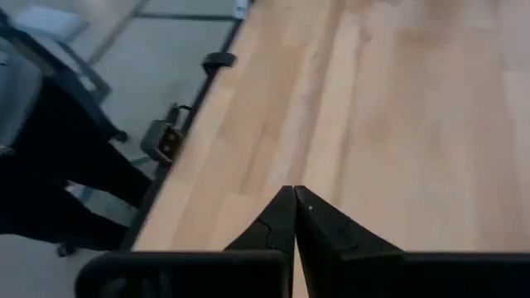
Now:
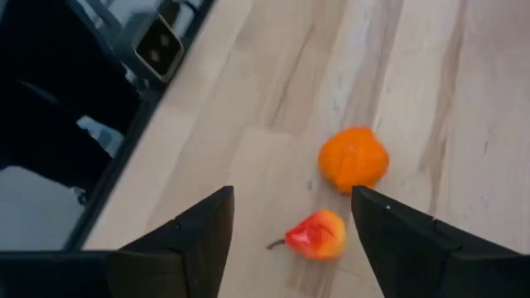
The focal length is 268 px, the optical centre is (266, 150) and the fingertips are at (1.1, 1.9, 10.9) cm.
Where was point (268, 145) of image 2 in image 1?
[240, 204]
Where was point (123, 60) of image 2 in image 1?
[147, 152]
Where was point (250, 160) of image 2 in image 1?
[229, 214]
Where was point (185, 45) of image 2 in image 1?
[183, 135]
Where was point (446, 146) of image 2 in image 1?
[341, 203]
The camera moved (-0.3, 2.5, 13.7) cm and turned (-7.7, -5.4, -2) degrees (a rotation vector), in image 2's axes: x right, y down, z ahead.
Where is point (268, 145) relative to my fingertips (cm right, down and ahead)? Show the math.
In image 1: (240, 204)
Lens distortion: small
Without the rotation = (240, 204) rotated by (7.7, 5.4, 2) degrees = (264, 167)
Parallax in y = 167 - 145 = 22 px
Pixels from centre = 167 - 150 = 17 px
Depth = (focal length × move down - pixels from centre × move ahead) / parallax = (268 × 2.5 - 17 × 13.7) / 22 = (670 - 232.9) / 22 = 437.1 / 22 = 19.9 cm
Right of the camera = (x - centre x) × depth / focal length = (268 - 266) × 19.9 / 268 = 0.1 cm
Down from the camera = (y - centre y) × depth / focal length = (145 - 150) × 19.9 / 268 = -0.4 cm
Offset = (right, down, depth) - fingertips = (0.1, -0.4, 19.9) - (1.1, 1.9, 10.9) = (-1.0, -2.3, 9.0) cm
Between the fingers? no
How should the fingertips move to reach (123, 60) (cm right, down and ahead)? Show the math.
In image 1: (147, 152)
Lens distortion: small
Without the rotation = (147, 152) rotated by (7.7, 5.4, 2) degrees = (176, 113)
Parallax in x = 176 - 123 = 53 px
Pixels from centre = 176 - 266 = -90 px
Depth = (focal length × move right - pixels from centre × move ahead) / parallax = (268 × (-0.3) - (-90) × 13.7) / 53 = (-80.4 - (-1233)) / 53 = 1152.6 / 53 = 21.7 cm
Right of the camera ≈ -11.7 cm
Down from the camera ≈ -7.4 cm
Offset = (right, down, depth) - fingertips = (-11.7, -7.4, 21.7) - (1.1, 1.9, 10.9) = (-12.8, -9.3, 10.8) cm
Between the fingers? no
